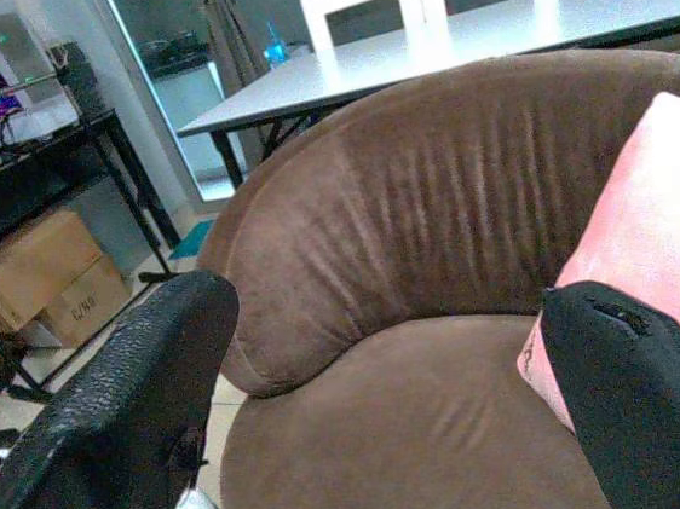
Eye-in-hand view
distant one of point (361, 356), point (324, 97) - Point (324, 97).
point (467, 183) depth from viewpoint - 0.752 m.
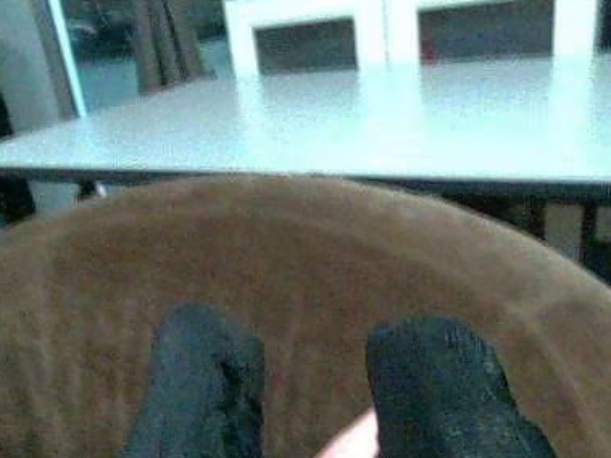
distant one of point (360, 212), point (424, 405) - Point (360, 212).
point (229, 233) depth from viewpoint - 0.586 m.
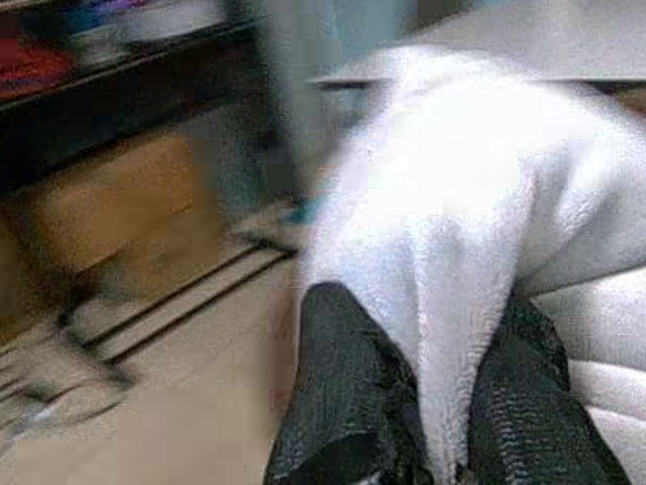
distant one of point (621, 312), point (418, 262) - Point (621, 312).
point (490, 301) depth from viewpoint - 0.071 m.
